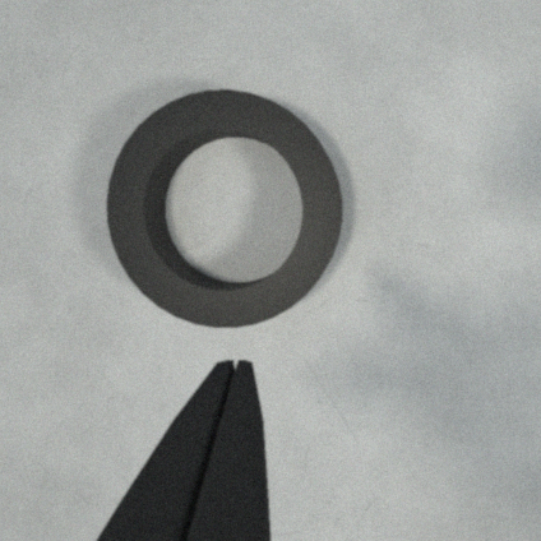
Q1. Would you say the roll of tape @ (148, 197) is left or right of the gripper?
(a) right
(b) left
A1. b

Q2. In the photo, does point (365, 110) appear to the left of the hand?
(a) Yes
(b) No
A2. b

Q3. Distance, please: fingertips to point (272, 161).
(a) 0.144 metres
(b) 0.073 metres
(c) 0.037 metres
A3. a

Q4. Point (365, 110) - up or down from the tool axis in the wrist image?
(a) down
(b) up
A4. b

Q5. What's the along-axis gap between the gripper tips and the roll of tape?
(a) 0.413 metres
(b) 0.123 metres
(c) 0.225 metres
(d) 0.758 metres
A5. b

